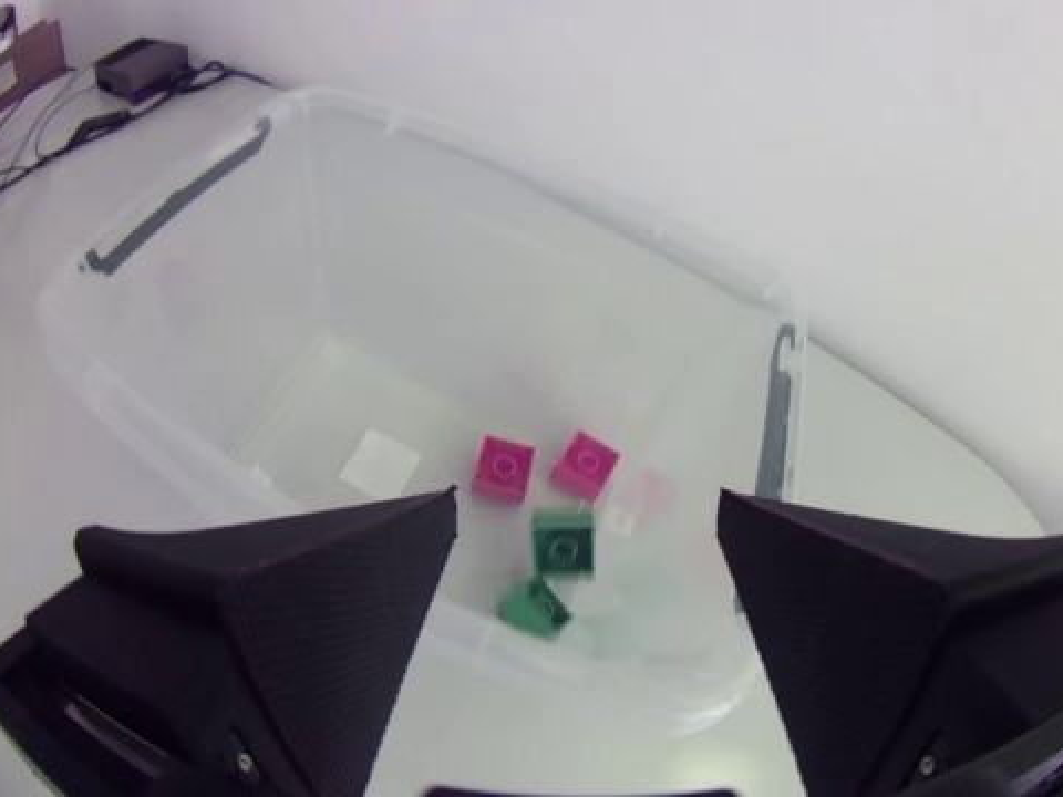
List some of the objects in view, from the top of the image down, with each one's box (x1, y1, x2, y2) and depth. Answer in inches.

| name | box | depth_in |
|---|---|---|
| clear plastic bin | [40, 91, 804, 728] | 11.9 |
| white square block | [341, 429, 421, 500] | 11.4 |
| pink toy block | [551, 432, 620, 503] | 12.0 |
| pink toy block | [472, 436, 534, 503] | 11.5 |
| green toy block | [498, 578, 571, 638] | 9.8 |

